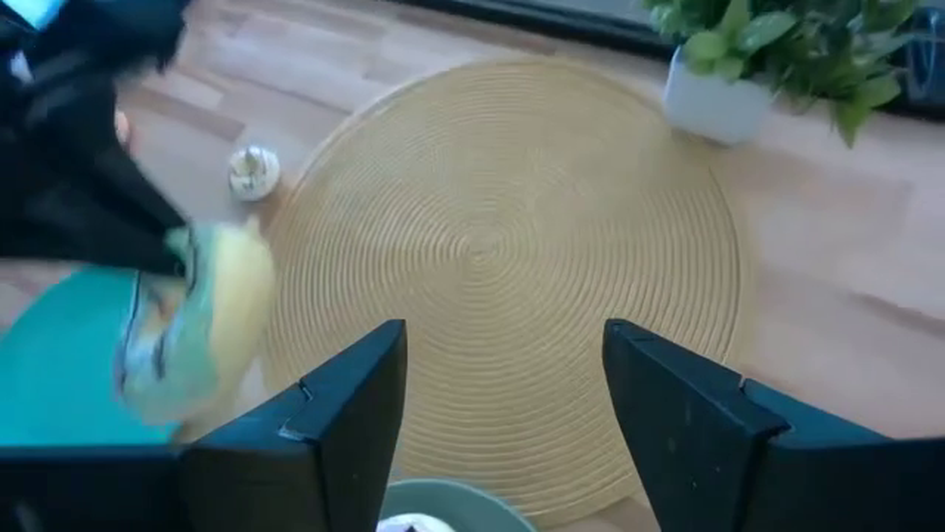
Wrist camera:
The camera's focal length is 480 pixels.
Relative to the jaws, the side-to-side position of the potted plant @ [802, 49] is 169 mm right.
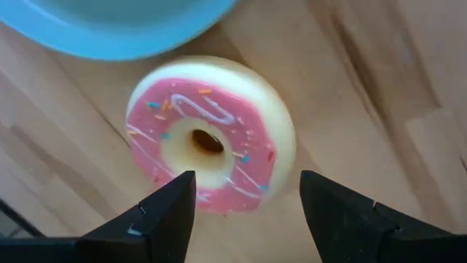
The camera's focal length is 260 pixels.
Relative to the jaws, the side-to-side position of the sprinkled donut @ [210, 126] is 19 mm left.
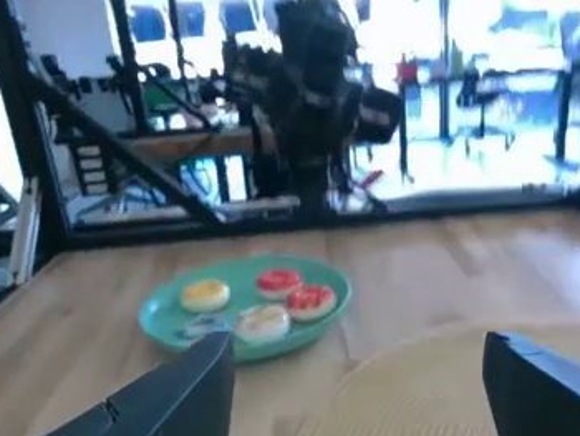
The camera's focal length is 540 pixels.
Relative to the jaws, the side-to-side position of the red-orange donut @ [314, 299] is 18 mm left.
